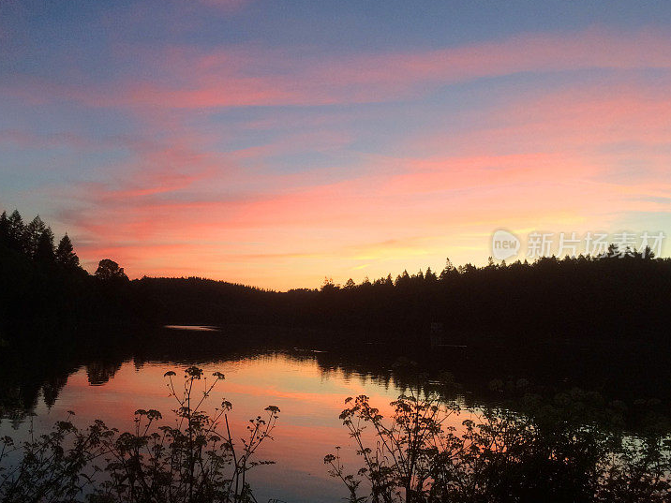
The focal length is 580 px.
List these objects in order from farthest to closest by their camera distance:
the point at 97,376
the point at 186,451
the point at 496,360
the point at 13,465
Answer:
the point at 496,360 → the point at 97,376 → the point at 13,465 → the point at 186,451

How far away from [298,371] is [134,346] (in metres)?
34.2

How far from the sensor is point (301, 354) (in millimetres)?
74087

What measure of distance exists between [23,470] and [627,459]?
966cm

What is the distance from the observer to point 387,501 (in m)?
9.45

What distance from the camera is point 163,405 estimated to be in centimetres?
2984

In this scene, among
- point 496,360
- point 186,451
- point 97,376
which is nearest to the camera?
point 186,451

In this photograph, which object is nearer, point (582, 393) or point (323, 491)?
point (582, 393)

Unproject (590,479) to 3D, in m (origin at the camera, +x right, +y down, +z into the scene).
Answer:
(4.03, 3.61, 9.28)

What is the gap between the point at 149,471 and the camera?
9.11 metres

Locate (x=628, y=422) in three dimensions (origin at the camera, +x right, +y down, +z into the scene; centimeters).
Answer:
(1405, 825, 2818)

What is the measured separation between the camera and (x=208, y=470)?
9.26 metres

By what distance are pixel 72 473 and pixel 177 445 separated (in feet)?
5.24

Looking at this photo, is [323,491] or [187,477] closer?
[187,477]

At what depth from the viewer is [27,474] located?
9040 millimetres

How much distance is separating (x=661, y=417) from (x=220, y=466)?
7.57m

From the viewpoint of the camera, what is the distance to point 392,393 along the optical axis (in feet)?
130

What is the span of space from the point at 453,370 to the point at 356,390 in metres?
17.8

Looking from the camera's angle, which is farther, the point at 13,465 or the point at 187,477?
the point at 13,465

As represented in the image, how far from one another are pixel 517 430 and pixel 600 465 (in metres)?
1.71

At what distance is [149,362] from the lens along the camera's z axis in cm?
5478

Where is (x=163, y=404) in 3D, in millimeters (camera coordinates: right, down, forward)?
(-8990, 8004, 30216)

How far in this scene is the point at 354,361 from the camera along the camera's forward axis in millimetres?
66885
